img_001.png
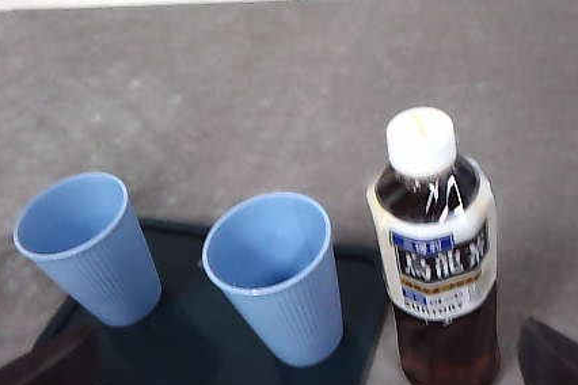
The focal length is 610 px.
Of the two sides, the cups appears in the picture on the left.
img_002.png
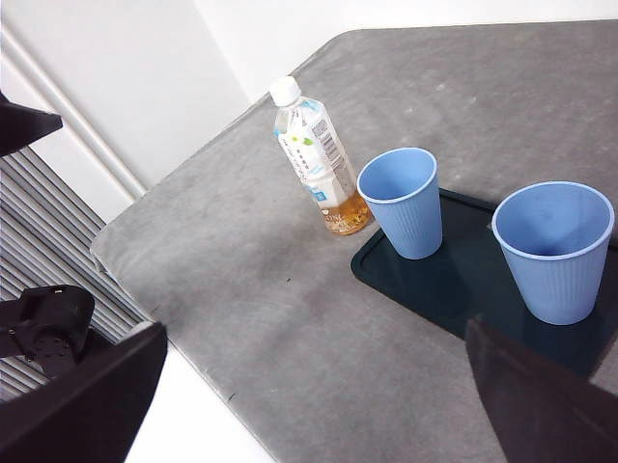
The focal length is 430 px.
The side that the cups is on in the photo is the right.
